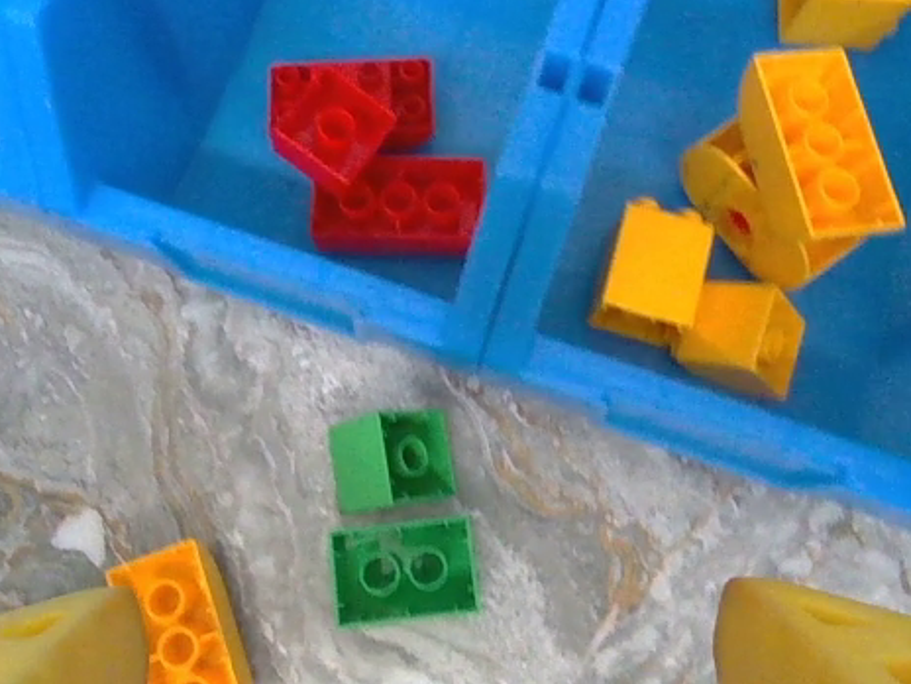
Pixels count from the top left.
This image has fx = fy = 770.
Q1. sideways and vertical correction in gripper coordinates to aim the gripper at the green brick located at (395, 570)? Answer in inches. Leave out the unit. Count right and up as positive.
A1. -0.4, -4.3

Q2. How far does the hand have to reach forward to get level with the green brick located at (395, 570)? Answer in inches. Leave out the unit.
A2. 5.0

